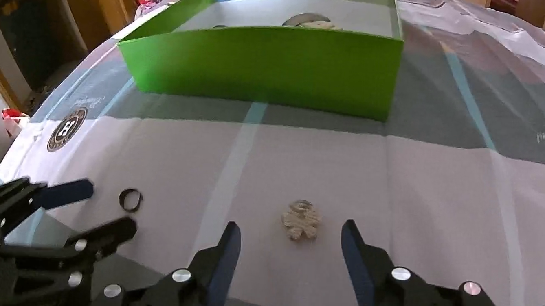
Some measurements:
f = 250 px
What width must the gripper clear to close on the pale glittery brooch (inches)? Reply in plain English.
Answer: roughly 0.9 inches
